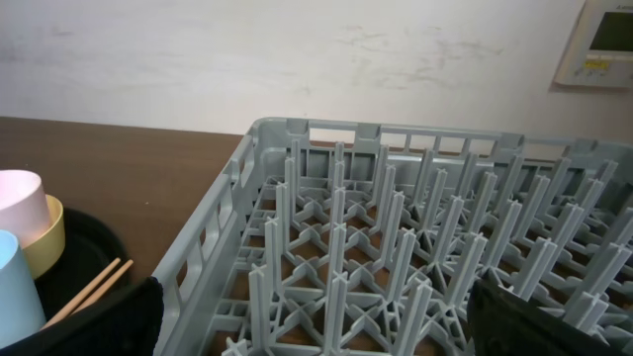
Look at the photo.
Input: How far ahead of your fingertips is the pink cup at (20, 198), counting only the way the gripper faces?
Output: 6.9 inches
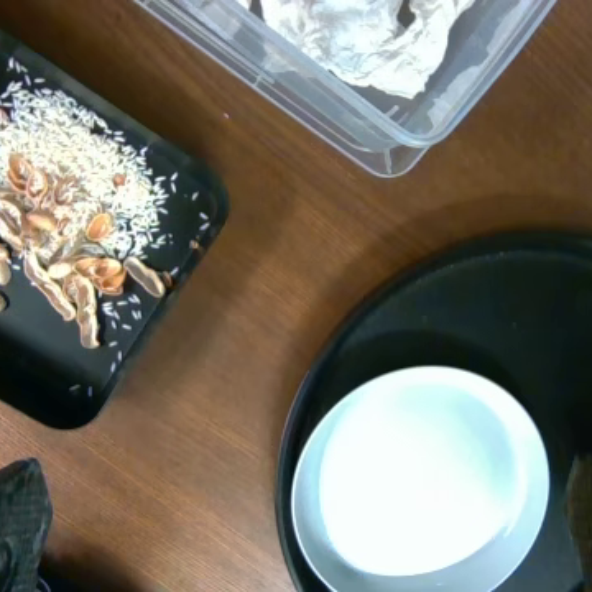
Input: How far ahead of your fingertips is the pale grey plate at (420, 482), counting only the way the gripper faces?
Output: 8.7 inches
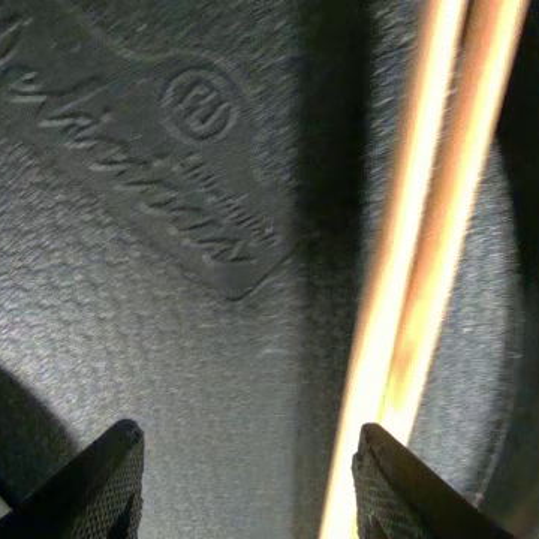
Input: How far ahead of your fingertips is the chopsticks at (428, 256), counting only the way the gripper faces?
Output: 0.9 inches
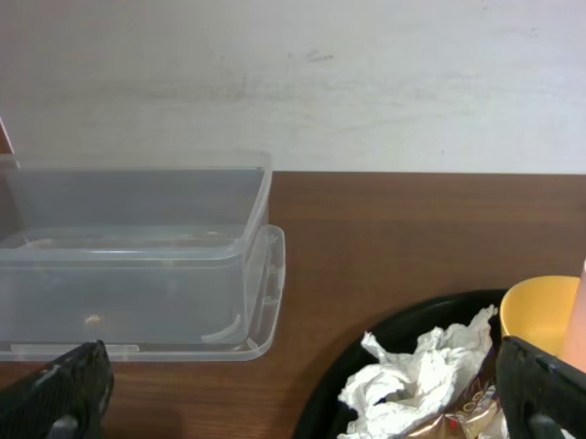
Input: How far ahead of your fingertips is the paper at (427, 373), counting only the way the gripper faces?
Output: 4.0 inches
